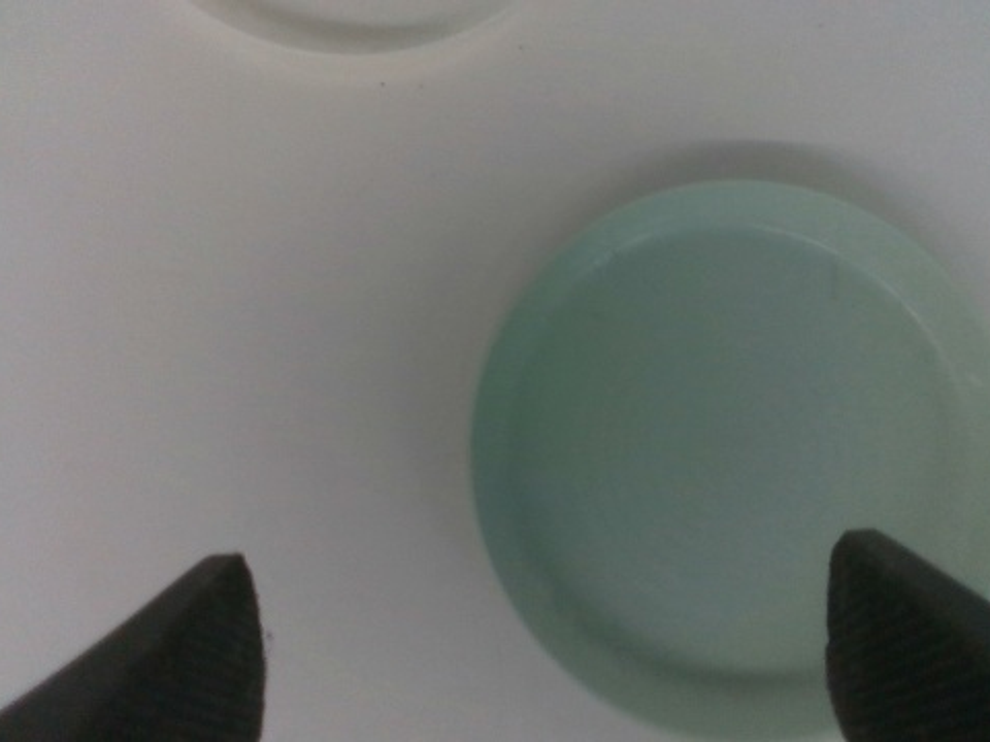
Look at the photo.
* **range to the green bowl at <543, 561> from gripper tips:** 20.6cm
